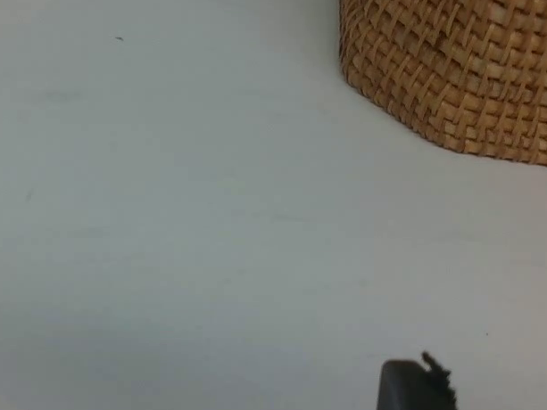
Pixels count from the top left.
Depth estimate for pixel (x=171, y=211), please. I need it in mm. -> Depth: 276 millimetres.
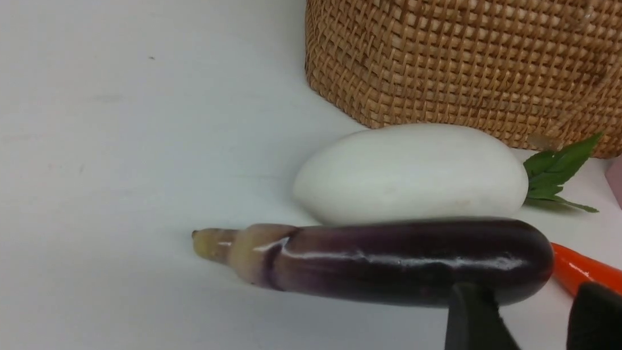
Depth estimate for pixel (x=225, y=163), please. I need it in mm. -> Depth: 276 millimetres.
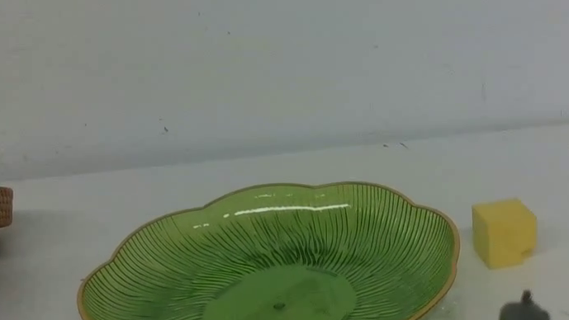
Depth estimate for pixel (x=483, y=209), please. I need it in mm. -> Depth: 526 millimetres.
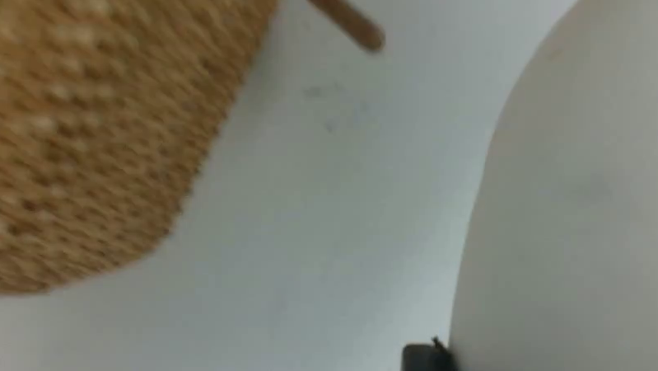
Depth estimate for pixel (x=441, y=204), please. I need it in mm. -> Depth: 238 millimetres.
